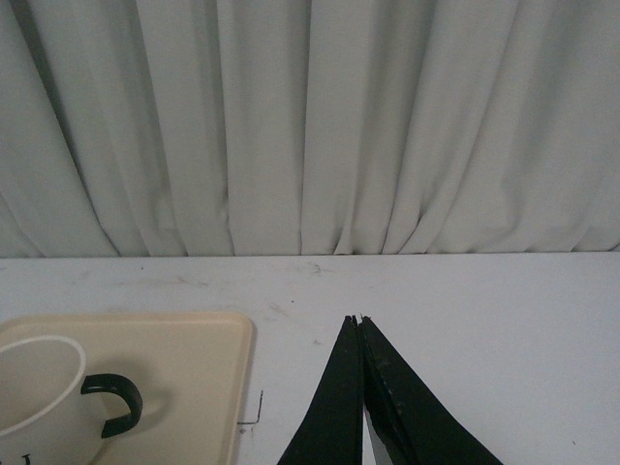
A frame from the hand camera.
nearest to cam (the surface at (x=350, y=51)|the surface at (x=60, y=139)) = the surface at (x=350, y=51)
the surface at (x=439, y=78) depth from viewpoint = 423 mm
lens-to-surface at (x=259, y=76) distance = 433 mm
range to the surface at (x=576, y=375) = 409 mm
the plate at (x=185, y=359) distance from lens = 424 mm
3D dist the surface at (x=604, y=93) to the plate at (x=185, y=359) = 571 mm
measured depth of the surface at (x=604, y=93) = 448 mm
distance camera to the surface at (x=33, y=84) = 435 mm
